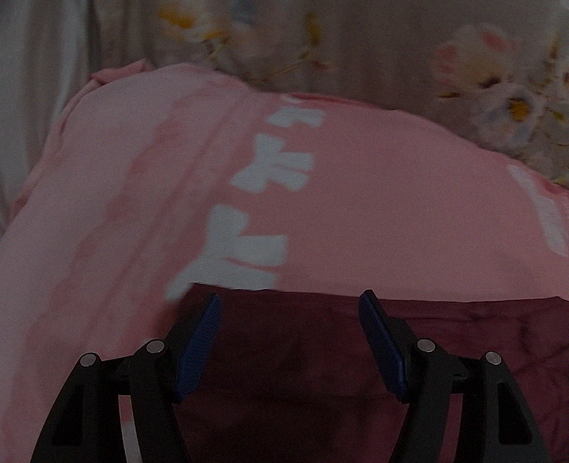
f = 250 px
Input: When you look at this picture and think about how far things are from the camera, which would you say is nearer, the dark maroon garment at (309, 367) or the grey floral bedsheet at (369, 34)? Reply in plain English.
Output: Pretty sure it's the dark maroon garment.
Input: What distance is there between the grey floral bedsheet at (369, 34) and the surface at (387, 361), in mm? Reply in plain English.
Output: Straight line: 457 mm.
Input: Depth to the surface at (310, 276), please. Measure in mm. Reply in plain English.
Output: 218 mm or so.
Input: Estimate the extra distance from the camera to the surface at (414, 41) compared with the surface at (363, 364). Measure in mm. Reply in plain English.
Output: Roughly 131 mm.
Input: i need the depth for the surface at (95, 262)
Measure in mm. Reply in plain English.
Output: About 196 mm.
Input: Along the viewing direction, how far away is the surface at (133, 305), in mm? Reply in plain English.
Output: 175 mm or so.
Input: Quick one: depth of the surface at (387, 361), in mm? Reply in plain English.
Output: 73 mm from the camera.
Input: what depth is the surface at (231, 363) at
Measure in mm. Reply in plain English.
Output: Roughly 159 mm.
